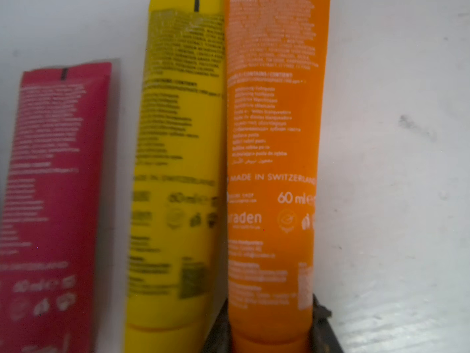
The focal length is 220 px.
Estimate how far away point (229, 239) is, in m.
0.083
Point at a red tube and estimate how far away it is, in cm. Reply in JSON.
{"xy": [50, 207], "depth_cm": 8.6}
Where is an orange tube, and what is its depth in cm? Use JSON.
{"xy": [273, 156], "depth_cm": 7.9}
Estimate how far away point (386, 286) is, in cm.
9.6
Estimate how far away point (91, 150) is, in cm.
9.5
